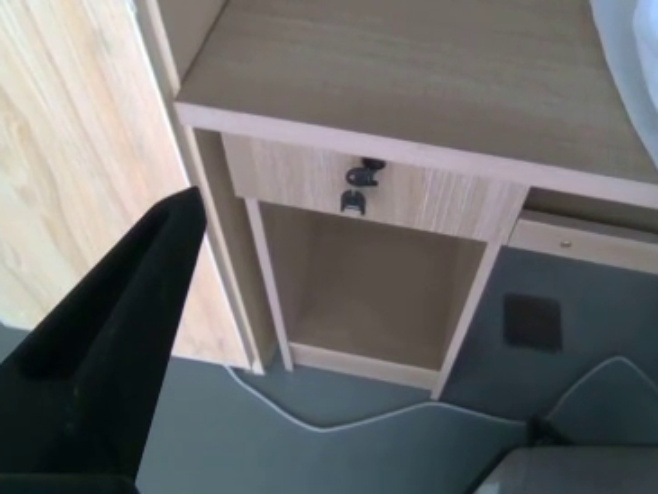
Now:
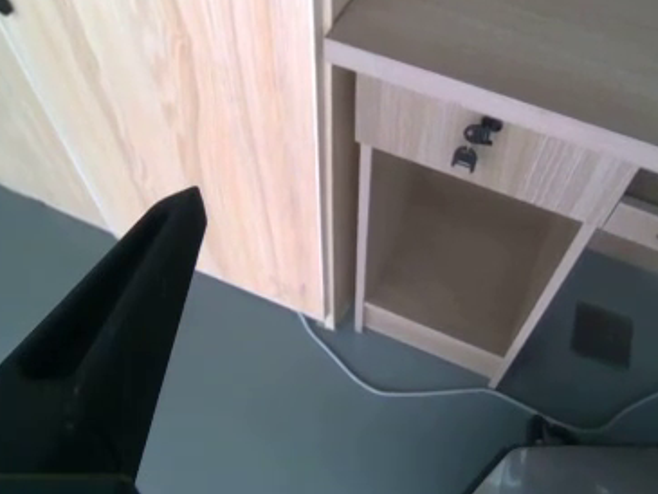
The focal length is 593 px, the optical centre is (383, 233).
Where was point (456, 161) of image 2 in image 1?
[345, 205]
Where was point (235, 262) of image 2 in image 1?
hidden
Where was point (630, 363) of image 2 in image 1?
[563, 344]
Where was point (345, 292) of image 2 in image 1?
[266, 337]
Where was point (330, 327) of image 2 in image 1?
[259, 372]
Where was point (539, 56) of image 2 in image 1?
[410, 84]
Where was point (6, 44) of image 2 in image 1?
out of view
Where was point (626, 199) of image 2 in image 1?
[526, 214]
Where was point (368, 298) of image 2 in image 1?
[292, 338]
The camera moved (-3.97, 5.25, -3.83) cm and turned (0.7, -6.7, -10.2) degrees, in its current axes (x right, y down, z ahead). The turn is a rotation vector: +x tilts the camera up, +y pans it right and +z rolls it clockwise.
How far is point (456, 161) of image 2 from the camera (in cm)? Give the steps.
Same point in image 1: (345, 205)
Lens distortion: small
Without the rotation = (345, 205) rotated by (-0.7, 6.7, 10.2) degrees = (419, 212)
Disparity in y = 212 - 161 = 51 px
Pixels from centre = 212 - 233 = -21 px
Depth = (focal length * move down - pixels from centre * move ahead) / disparity = (593 * 5.25 - (-21) * (-3.83)) / 51 = (3113.25 - 80.43) / 51 = 3032.82 / 51 = 59.5 cm
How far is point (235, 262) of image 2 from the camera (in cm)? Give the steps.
Same point in image 1: hidden, so can't triangulate
Estimated depth: about 98.6 cm
